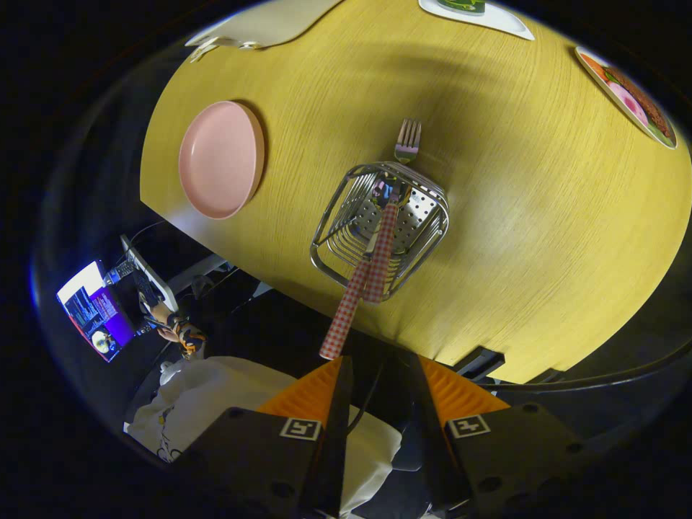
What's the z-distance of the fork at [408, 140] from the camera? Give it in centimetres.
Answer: Roughly 19.0 cm.
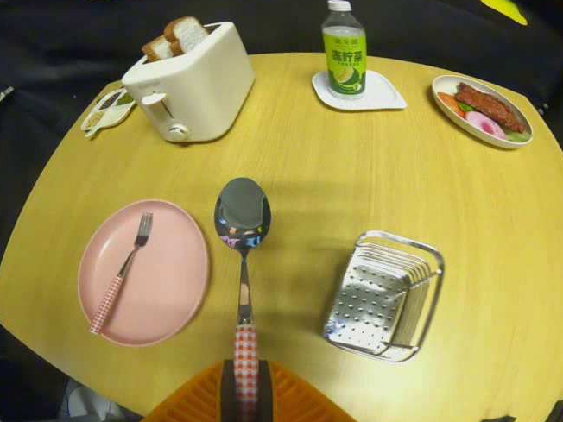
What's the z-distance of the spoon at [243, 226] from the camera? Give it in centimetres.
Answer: Roughly 19.4 cm.
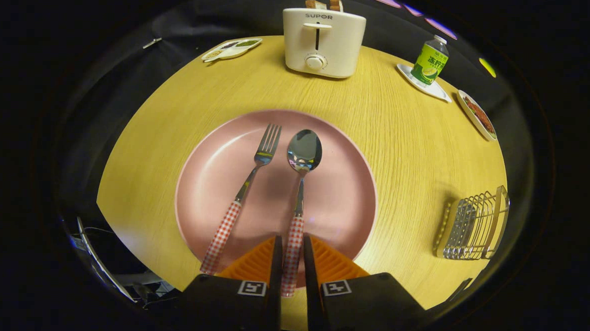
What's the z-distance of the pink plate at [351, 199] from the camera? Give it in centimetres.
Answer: Roughly 15.9 cm.
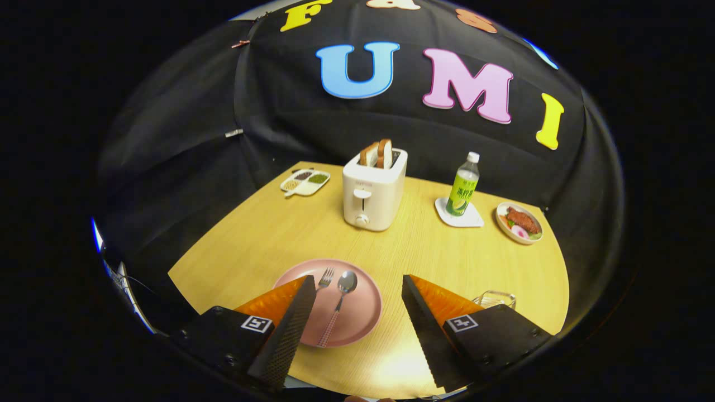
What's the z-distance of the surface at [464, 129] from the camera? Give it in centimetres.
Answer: Roughly 55.5 cm.
